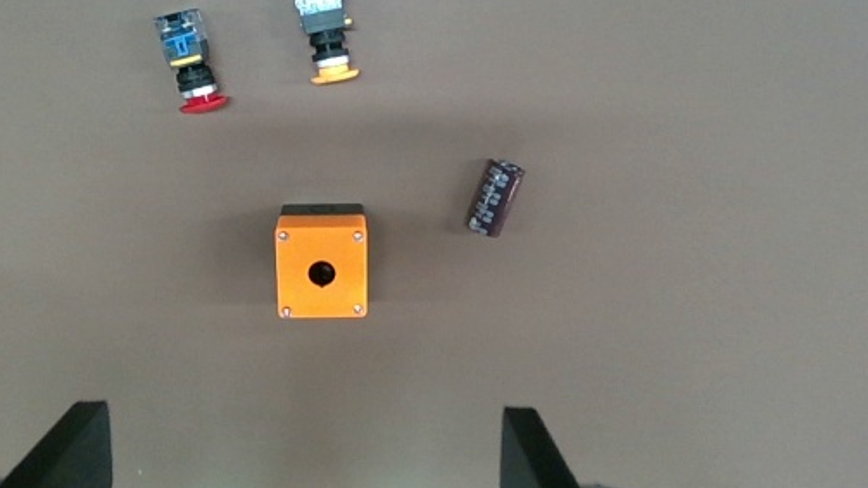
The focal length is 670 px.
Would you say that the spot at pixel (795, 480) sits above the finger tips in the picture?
No.
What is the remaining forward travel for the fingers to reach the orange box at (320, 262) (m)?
About 0.377 metres along the axis.
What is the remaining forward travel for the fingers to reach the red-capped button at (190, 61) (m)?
About 0.365 metres along the axis.
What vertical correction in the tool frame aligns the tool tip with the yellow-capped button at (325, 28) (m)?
The gripper's vertical error to the yellow-capped button at (325, 28), expressed in its own frame, is 0.135 metres up.
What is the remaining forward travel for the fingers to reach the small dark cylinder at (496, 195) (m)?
About 0.401 metres along the axis.
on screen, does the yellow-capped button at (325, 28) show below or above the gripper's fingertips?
The yellow-capped button at (325, 28) appears above the gripper's fingertips in the photo.
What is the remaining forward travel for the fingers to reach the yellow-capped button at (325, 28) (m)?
About 0.373 metres along the axis.
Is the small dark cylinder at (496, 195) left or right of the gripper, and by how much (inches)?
For the small dark cylinder at (496, 195): 5.2 inches to the right.
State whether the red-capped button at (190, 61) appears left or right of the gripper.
Left, no doubt.
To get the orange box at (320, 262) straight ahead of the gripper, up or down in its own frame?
To aim directly at the orange box at (320, 262), the end effector must shift, in its own frame, down.
